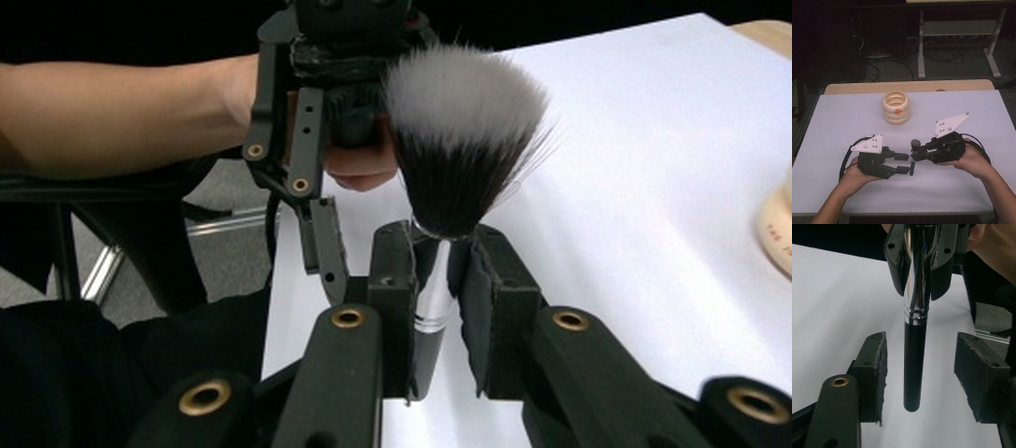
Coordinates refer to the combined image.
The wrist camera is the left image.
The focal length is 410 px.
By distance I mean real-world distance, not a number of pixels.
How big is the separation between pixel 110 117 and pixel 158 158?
0.134 feet

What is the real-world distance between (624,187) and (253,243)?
1.14 metres

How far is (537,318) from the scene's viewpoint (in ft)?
0.23

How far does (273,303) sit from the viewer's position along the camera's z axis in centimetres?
28.3

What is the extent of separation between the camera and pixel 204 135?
0.946ft

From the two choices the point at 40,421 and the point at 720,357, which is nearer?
the point at 720,357

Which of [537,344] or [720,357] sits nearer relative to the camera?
[537,344]

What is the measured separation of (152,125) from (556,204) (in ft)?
0.98

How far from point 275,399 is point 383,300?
0.079 ft

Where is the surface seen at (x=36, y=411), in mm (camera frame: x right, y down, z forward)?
(-223, 117, 251)

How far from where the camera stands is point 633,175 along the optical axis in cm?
31.6

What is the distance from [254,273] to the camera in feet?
3.88

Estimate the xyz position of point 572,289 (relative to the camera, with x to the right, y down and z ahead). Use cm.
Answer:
(11.2, 4.2, 25.5)

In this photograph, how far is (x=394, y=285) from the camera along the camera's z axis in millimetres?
75

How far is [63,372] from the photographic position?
27.2cm

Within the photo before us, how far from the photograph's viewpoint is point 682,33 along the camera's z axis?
0.46 m

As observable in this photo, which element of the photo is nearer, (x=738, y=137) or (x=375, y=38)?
(x=375, y=38)
